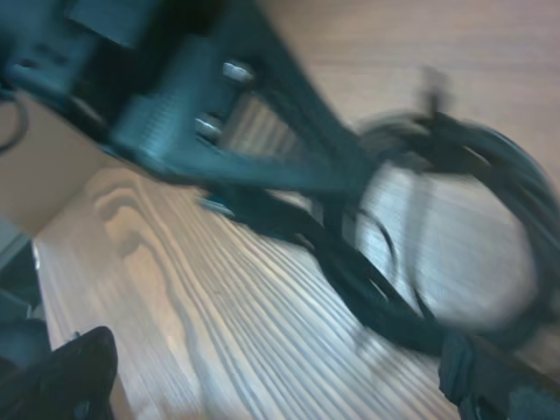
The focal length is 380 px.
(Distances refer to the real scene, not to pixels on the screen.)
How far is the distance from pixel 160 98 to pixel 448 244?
0.251m

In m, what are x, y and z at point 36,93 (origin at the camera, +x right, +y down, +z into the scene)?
(-0.056, -0.027, 0.087)

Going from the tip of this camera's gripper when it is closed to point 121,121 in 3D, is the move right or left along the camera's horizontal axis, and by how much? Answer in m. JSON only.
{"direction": "left", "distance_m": 0.046}

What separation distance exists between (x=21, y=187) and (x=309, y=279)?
636mm

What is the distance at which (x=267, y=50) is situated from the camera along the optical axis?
4.93 inches

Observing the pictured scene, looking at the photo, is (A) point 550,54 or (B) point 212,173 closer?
(B) point 212,173

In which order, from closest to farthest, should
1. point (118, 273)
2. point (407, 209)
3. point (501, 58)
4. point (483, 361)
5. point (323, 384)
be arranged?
point (483, 361) < point (323, 384) < point (407, 209) < point (501, 58) < point (118, 273)

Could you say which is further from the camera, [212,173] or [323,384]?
[323,384]

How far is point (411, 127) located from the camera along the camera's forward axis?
142 mm

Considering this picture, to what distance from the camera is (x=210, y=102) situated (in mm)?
119

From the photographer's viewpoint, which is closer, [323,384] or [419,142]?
[419,142]

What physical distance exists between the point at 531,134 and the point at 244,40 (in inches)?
11.24

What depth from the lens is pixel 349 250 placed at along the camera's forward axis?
5.45 inches

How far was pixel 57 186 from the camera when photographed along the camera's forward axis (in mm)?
740

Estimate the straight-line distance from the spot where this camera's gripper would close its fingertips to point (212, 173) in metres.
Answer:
0.057

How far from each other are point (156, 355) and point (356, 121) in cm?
33.2

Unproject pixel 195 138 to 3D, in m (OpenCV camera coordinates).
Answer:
(-0.026, -0.022, 0.117)

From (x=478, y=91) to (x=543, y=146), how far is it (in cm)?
9.4

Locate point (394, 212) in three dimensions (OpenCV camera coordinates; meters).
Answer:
(0.102, 0.003, 0.334)

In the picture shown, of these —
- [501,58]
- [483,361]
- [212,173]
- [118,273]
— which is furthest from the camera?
[118,273]

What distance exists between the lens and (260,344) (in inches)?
12.97

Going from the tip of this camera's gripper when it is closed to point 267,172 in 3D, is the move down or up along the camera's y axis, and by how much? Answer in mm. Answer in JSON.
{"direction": "up", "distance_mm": 47}

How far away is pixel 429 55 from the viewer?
0.430 meters

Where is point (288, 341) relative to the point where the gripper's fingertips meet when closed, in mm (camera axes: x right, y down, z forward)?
(7, 75, 222)

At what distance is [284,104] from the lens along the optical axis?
0.434ft

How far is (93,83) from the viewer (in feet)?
0.304

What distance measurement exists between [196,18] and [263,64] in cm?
2.5
